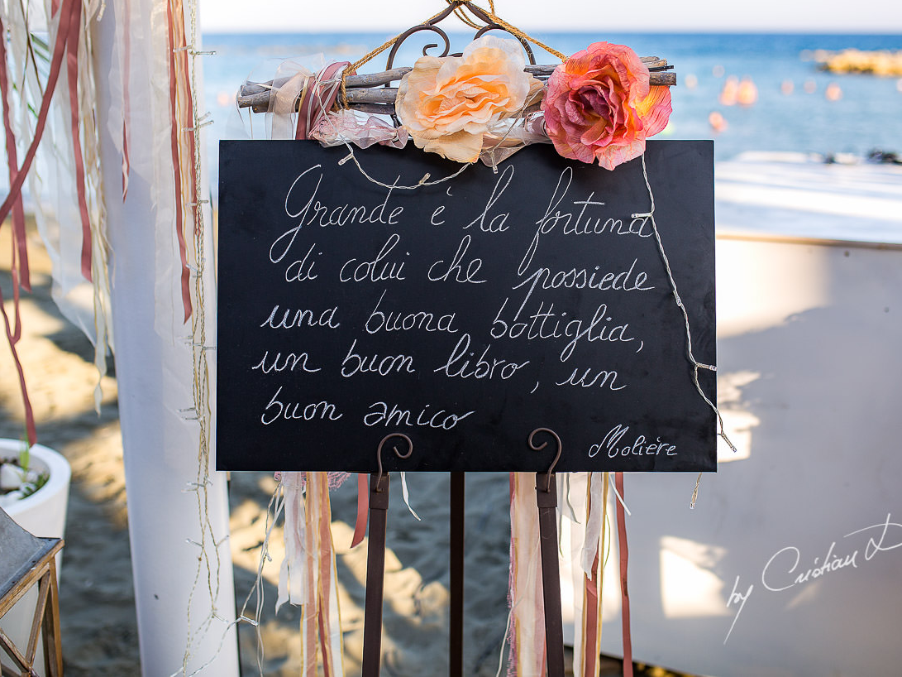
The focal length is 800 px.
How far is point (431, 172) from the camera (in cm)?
92.0
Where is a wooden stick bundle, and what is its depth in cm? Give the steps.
Position in the image: (384, 97)
Endpoints: (236, 100), (675, 73)
Apparent size = √((675 − 236)² + (100 − 73)²) = 440 px
True size ≈ 51.0 cm
Depth = focal length × true size / apparent size = 800 × 51.0 / 440 = 92.7 cm
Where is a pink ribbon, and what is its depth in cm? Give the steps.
Position in the image: (317, 98)
Endpoints: (295, 137), (337, 62)
Apparent size = √((337 − 295)² + (137 − 62)²) = 86 px
True size ≈ 10.1 cm
Depth = focal length × true size / apparent size = 800 × 10.1 / 86 = 94.0 cm
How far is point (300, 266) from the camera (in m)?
0.928
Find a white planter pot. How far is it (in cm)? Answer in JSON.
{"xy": [40, 501], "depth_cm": 144.8}
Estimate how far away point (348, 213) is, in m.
0.923
